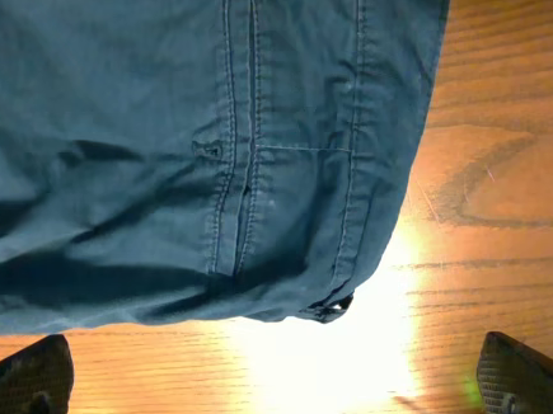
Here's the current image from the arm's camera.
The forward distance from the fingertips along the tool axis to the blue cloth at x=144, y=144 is 15 centimetres.
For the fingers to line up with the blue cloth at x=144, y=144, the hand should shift 7 centimetres left.
